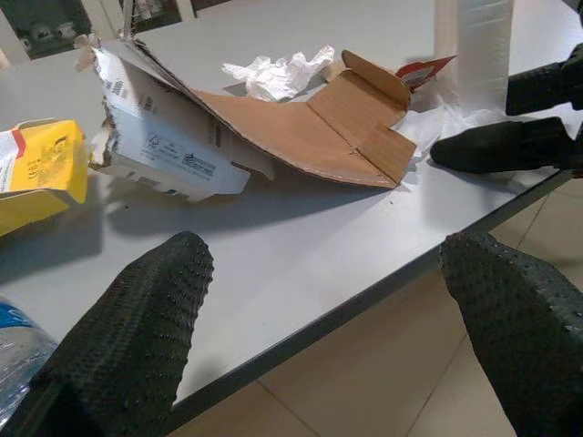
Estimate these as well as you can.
<question>Depth to the spot at pixel <280, 356>, please.
A: 156 millimetres
B: 92 millimetres
C: 266 millimetres</question>
<answer>A</answer>
<question>How far into the scene is the spot at pixel <205, 366>, counting from the camera?
A: 150 millimetres
B: 251 millimetres</question>
<answer>A</answer>
<question>Depth to the spot at pixel <481, 195>, please.
A: 208 millimetres
B: 361 millimetres</question>
<answer>A</answer>
<question>I want to know how far the spot at pixel <507, 215> is from the spot at pixel <481, 195>. [millimetres] A rough figure will do.</question>
<answer>18 millimetres.</answer>
